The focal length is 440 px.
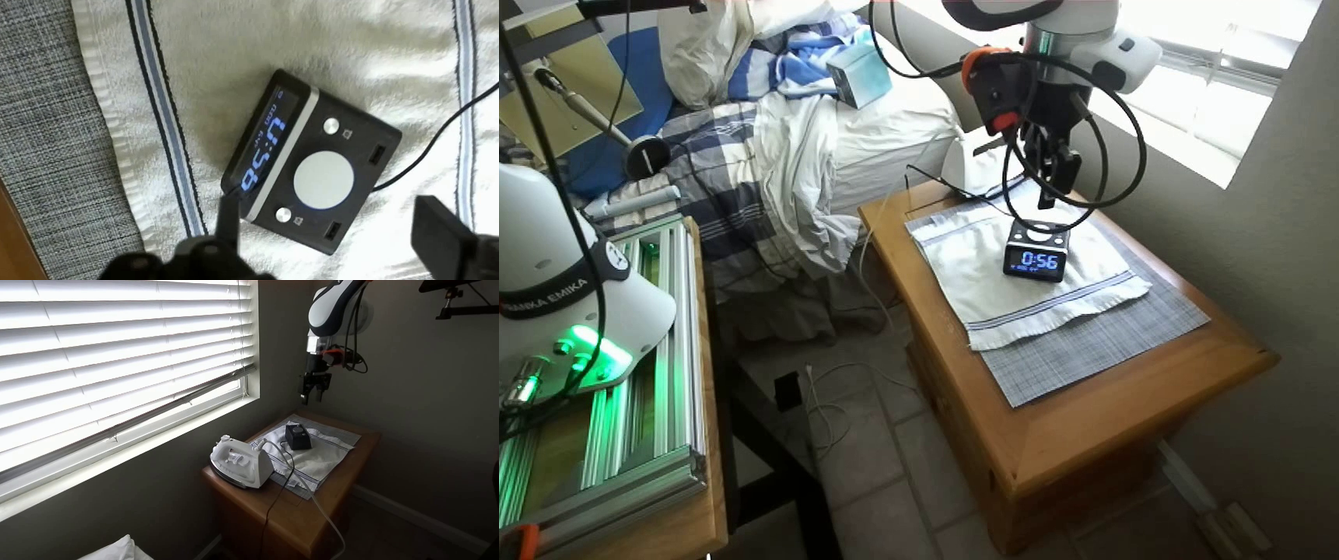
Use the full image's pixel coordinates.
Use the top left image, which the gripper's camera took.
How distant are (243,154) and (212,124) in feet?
0.104

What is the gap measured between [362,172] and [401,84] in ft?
0.298

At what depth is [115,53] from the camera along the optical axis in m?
0.303

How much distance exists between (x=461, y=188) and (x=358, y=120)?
154 mm

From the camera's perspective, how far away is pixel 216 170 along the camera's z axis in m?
0.335

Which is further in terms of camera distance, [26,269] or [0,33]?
[26,269]

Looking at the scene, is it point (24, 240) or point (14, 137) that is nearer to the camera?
point (14, 137)

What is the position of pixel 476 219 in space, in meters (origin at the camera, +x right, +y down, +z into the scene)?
(0.197, 0.069, 0.379)

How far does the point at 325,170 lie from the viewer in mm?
276

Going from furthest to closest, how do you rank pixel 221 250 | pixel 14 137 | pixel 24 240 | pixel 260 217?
pixel 24 240
pixel 14 137
pixel 260 217
pixel 221 250

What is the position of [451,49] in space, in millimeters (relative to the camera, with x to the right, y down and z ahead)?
(151, -67, 333)

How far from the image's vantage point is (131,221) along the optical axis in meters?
0.341

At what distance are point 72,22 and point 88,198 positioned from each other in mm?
128

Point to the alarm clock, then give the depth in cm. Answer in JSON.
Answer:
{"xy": [323, 181], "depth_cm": 27.7}

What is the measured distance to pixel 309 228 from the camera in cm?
28.5

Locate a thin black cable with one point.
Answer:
(479,97)

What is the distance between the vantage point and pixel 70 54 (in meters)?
0.305

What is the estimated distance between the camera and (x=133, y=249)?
347 mm

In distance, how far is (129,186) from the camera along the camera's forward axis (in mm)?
327
